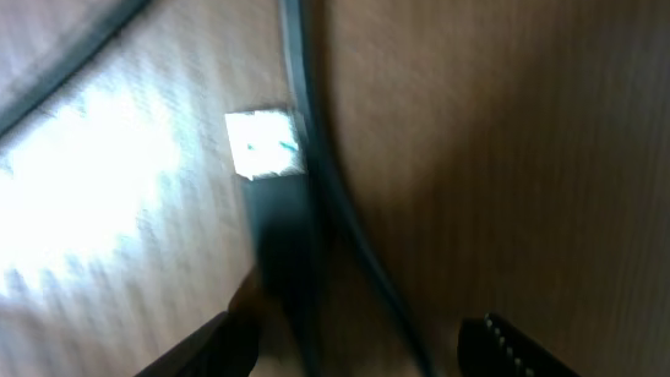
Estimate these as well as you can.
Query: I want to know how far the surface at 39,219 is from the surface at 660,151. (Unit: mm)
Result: My estimate is 141 mm.
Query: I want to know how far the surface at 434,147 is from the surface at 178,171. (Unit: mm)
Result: My estimate is 55 mm.
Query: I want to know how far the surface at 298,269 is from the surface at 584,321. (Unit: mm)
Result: My estimate is 79 mm.
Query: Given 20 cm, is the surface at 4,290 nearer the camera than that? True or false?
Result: True.
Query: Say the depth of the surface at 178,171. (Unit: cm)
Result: About 8.5 cm.
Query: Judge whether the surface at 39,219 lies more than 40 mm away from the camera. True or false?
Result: True.
